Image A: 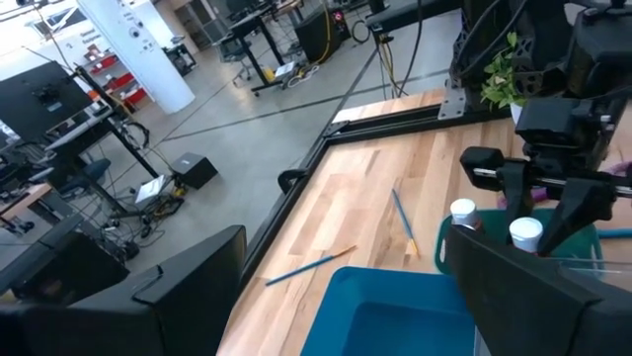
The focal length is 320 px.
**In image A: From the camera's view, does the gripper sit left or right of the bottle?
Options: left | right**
left

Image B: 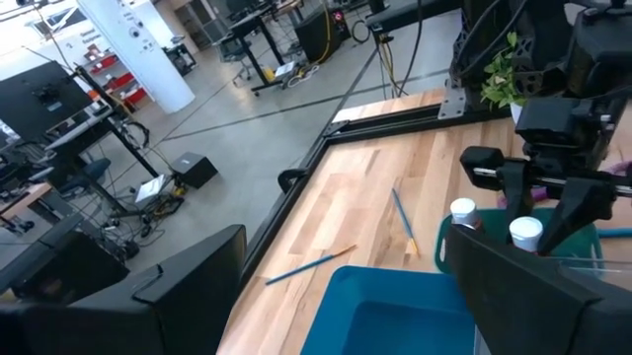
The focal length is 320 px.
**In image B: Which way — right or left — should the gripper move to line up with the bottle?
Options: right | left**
right

